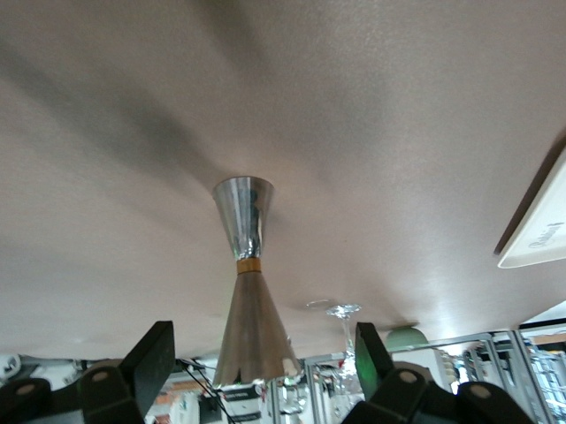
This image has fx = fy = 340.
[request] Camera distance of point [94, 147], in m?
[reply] Roughly 0.172m from the viewpoint.
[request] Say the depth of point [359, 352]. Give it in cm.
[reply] Close to 14.5cm.
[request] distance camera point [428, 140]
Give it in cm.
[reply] Approximately 19.7cm.
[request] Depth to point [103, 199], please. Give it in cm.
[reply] I'd estimate 21.6cm.
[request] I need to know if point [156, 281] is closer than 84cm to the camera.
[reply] yes
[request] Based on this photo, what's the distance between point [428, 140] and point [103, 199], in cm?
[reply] I get 20.2cm.
